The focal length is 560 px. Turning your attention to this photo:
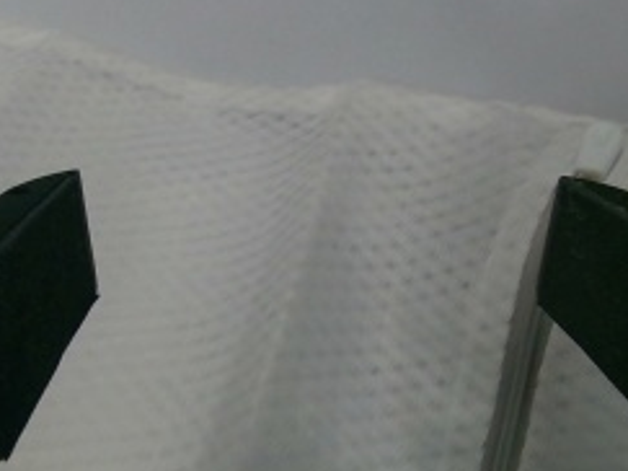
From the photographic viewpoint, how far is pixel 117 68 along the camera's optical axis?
0.238 meters

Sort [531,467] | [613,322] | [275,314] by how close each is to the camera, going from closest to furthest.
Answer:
[613,322] → [531,467] → [275,314]

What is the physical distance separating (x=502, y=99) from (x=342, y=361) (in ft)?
0.449

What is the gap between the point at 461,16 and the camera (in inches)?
10.34

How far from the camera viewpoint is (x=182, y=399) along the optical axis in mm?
175

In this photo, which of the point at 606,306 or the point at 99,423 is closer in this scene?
the point at 606,306

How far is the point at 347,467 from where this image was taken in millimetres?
165

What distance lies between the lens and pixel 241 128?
0.228 m

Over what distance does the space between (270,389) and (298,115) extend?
11.4cm

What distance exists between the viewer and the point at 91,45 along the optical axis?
243 millimetres

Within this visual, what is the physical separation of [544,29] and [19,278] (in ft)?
0.848

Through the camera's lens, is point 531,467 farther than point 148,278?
No

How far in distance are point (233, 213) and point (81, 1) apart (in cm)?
13.7

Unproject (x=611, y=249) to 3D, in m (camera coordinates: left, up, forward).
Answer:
(-0.044, -0.002, 0.086)

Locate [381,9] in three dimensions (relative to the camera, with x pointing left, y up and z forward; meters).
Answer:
(-0.031, 0.106, 0.262)

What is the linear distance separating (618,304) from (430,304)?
98mm

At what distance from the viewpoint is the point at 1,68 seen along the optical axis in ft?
0.770

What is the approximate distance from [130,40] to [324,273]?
5.57 inches

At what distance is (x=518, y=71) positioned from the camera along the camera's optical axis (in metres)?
0.251

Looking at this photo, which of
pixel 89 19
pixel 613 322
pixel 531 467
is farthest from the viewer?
pixel 89 19

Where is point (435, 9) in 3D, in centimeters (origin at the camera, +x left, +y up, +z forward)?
(-5.7, 10.6, 26.4)

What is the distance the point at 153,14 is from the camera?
0.253 m

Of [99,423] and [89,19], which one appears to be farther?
[89,19]
